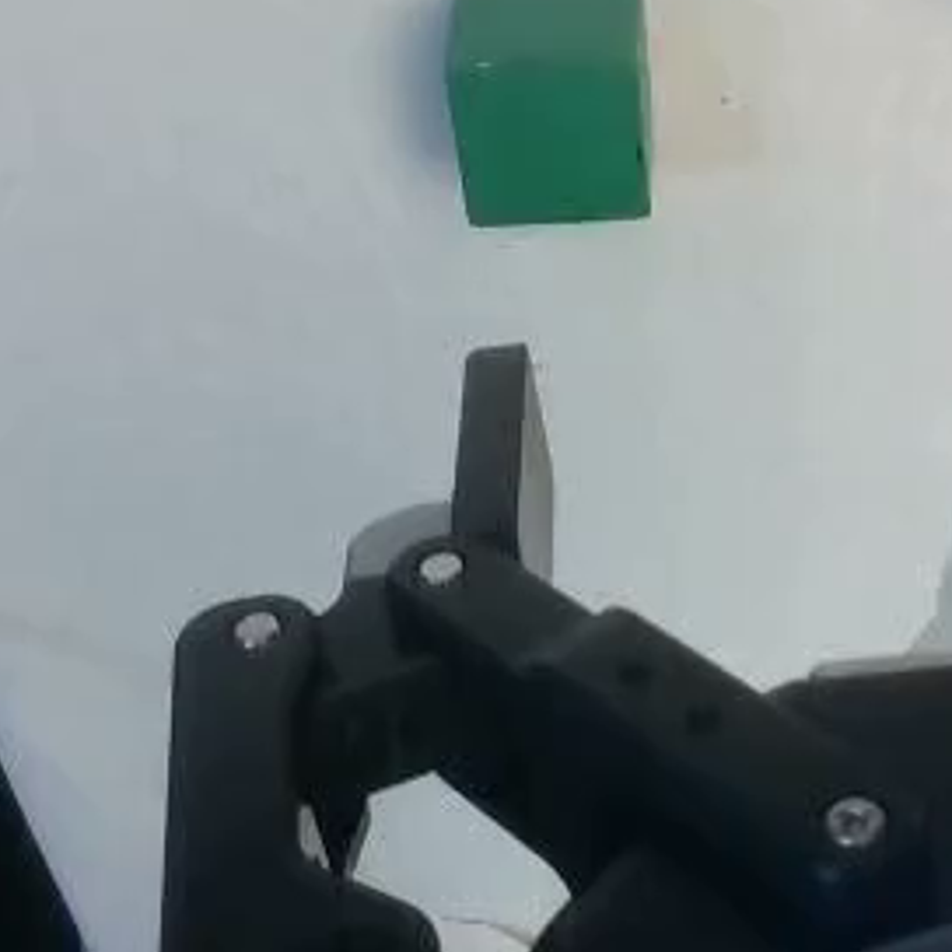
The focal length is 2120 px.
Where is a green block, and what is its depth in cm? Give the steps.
Position in the image: (551, 43)
Endpoints: (450, 100), (646, 90)
Apparent span = sqrt((646 - 450)**2 + (100 - 90)**2) = 196 px
Physical span ~ 5.0 cm
Distance = focal length * physical span / apparent span = 2120 * 5.0 / 196 = 54.1 cm
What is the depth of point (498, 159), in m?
0.559
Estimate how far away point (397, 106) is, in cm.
60.4
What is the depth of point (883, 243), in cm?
63.2
